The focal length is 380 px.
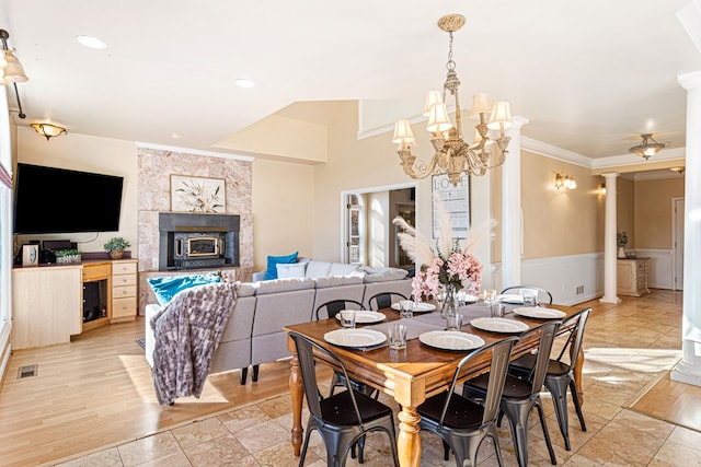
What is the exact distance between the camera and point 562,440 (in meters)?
2.44

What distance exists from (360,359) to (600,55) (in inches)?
115

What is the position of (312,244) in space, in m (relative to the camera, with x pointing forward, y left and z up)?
(8.25, 0.82, -0.24)

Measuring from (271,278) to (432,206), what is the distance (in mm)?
2886

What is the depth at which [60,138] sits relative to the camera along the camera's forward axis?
5.45m

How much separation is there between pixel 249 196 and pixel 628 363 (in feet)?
20.4

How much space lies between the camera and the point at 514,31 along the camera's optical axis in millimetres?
2543

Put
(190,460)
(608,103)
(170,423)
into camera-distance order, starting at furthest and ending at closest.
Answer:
(608,103), (170,423), (190,460)

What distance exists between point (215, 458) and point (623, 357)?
413cm

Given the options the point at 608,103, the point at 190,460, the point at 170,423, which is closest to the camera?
the point at 190,460

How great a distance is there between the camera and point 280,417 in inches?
108

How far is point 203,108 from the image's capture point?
431 cm

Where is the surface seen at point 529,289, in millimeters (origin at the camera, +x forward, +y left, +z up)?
(3250, -1534, -478)

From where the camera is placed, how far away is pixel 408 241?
2289mm

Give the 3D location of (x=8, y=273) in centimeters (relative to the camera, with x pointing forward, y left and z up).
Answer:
(405, 366, -43)

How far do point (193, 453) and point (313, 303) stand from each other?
5.30 feet

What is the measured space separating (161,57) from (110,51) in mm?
358

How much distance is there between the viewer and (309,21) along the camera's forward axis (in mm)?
2426

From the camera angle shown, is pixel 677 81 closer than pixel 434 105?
No

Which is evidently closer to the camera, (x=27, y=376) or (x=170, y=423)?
(x=170, y=423)

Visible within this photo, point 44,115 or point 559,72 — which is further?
point 44,115

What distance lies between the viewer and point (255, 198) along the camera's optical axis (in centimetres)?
739

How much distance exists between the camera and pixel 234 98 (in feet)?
13.0
